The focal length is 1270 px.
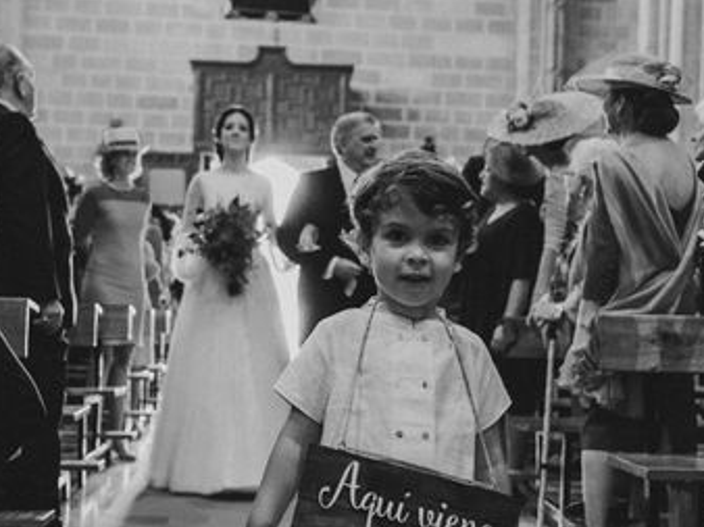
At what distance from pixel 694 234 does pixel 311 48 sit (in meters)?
10.6

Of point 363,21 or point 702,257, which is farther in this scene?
point 363,21

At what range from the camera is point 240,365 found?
6432 mm

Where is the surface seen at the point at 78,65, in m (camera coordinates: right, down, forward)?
(-3.11, -2.24, 14.43)

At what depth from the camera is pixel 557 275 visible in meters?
5.37

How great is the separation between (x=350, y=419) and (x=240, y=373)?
14.7 feet

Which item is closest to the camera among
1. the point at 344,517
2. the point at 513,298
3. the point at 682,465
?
the point at 344,517

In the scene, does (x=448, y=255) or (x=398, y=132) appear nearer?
(x=448, y=255)

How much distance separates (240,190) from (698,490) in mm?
3603

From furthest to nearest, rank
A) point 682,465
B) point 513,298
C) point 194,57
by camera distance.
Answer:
point 194,57 > point 513,298 > point 682,465

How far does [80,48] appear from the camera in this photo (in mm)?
14445

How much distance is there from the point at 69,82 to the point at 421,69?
4.02 m

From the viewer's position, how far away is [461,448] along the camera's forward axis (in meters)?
2.01

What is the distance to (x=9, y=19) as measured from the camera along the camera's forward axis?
1384 cm

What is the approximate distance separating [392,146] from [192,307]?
8223mm

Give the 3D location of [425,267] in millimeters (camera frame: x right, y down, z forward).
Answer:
(117, 7, 2014)

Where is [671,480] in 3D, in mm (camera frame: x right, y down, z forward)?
(893, 605, 3521)

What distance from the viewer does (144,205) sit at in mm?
7410

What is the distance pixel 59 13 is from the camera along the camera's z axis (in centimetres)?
1445

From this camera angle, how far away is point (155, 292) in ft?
31.0

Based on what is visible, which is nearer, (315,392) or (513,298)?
(315,392)

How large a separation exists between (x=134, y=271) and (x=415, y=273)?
559 centimetres

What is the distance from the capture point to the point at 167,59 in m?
14.5
